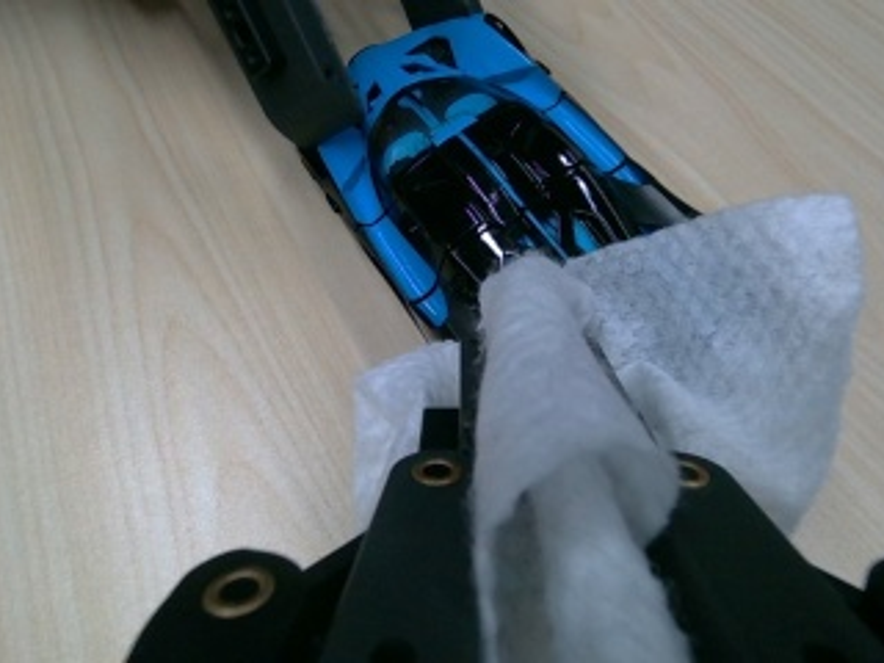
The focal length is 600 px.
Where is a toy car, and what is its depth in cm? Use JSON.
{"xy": [471, 172], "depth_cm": 14.6}
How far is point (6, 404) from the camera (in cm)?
14.2
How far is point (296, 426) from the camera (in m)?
0.142
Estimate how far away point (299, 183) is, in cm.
18.3
